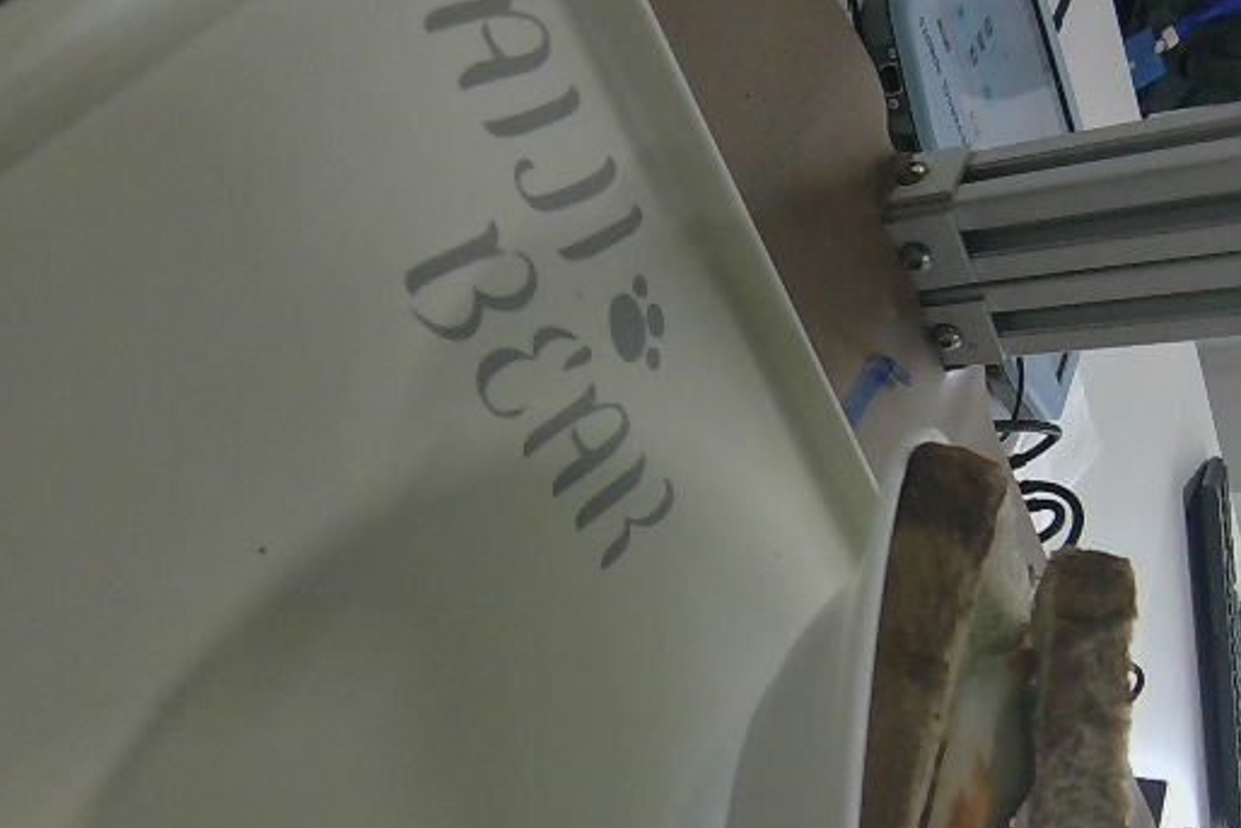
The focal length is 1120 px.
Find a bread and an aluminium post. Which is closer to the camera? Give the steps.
Bread: at (1075, 819), depth ≈ 18.6 cm
Aluminium post: at (1181, 213), depth ≈ 32.1 cm
Depths: 18.6 < 32.1
Closer to the camera: bread
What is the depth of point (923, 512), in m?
0.206
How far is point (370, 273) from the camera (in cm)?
18.8
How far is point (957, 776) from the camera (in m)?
0.192
